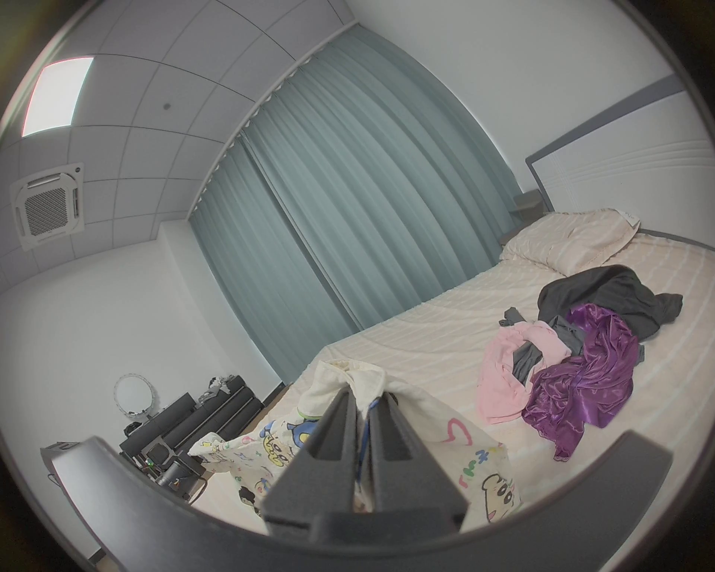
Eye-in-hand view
- Depth comparison between the surface at 213,201 and the surface at 520,239: which is farther?
= surface at 213,201
- Depth comparison between the surface at 444,196 and the surface at 416,330: which is farther?
= surface at 444,196
- Depth comparison between the surface at 329,336 and the surface at 388,256: which is farther?
= surface at 329,336
- What is the distance between the camera and the surface at 202,289? Use cm. Leave out the unit.
= 215
